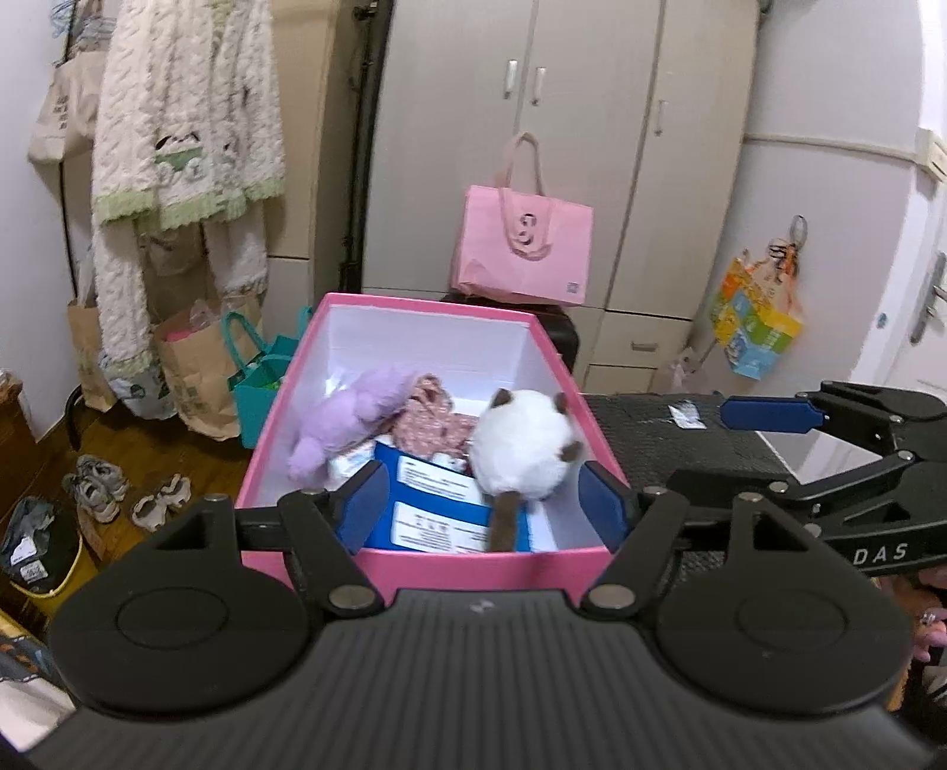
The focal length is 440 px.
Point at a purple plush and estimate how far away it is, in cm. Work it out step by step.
Pixel: (347, 415)
Edge pixels: (331, 394), (363, 440)
Size in the image = sqrt((363 - 331)^2 + (440 - 394)^2) = 56 px
Actual size: about 4.0 cm
Distance = focal length * actual size / size in the image = 440 * 4.0 / 56 = 31.4 cm
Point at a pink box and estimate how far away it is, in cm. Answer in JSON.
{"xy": [481, 351], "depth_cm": 44.9}
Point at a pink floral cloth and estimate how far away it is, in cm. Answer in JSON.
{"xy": [429, 429], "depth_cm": 33.1}
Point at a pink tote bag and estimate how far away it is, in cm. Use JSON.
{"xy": [524, 250], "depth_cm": 103.0}
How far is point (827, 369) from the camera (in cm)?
75.7
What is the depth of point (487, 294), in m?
1.059
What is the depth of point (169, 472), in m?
1.037
